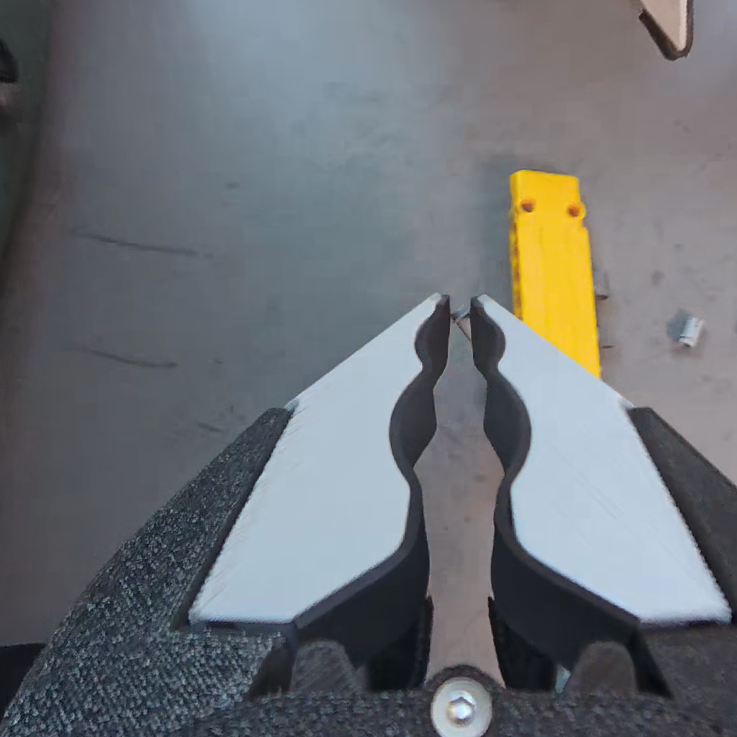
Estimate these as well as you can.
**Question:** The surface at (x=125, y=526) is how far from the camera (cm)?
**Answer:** It's roughly 18.3 cm from the lens.

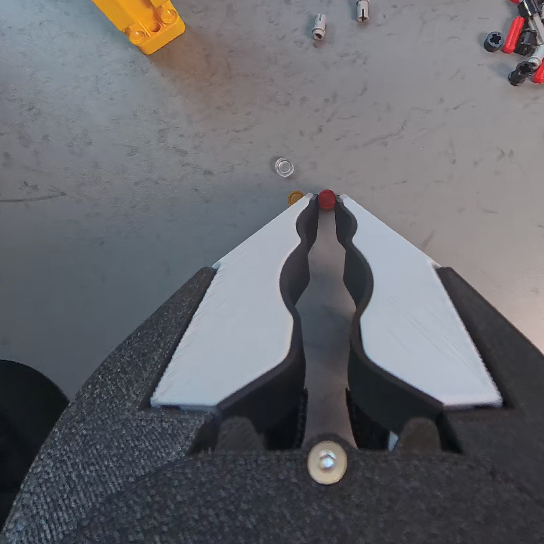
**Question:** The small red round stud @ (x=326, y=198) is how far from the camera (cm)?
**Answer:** It's roughly 14.8 cm from the lens.

